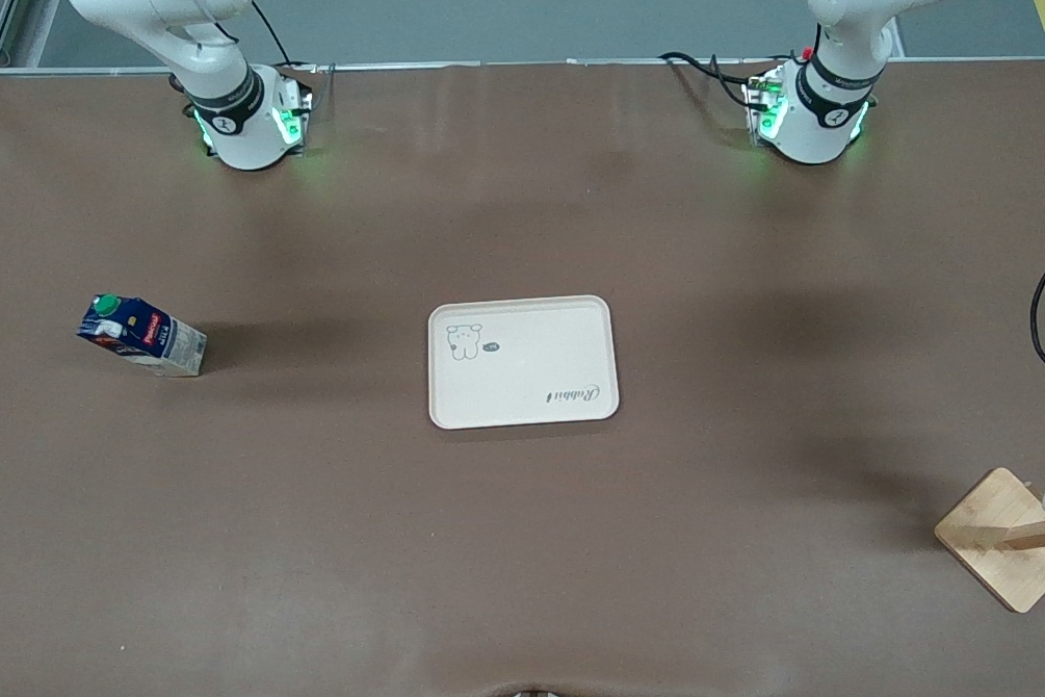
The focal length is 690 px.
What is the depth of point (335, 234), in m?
1.24
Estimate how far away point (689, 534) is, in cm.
103.1
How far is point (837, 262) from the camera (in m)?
1.19
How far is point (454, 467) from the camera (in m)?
1.08
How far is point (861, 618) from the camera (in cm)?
98.9
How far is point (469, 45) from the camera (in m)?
2.40
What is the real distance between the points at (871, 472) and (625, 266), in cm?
51.5
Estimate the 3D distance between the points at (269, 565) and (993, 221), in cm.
135.4
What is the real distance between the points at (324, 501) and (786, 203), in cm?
94.8
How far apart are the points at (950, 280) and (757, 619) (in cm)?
67.7
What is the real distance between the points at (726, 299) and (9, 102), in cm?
143.3
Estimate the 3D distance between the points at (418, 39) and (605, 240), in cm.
161.2
